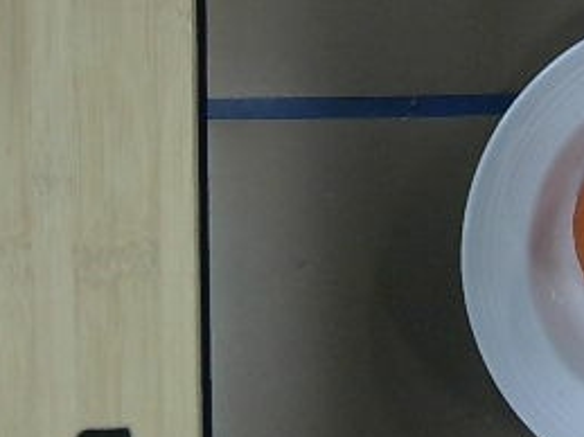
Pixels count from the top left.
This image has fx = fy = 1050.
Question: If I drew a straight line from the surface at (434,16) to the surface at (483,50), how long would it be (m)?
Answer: I'd say 0.029 meters.

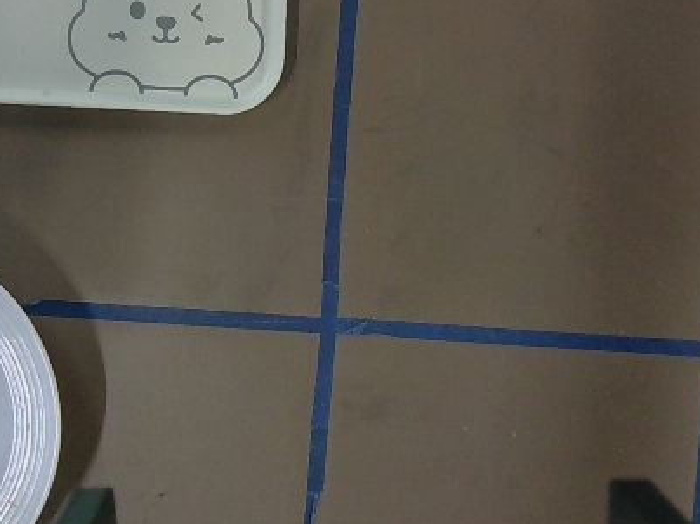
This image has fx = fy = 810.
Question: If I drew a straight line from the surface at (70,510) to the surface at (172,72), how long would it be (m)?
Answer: I'd say 0.376 meters.

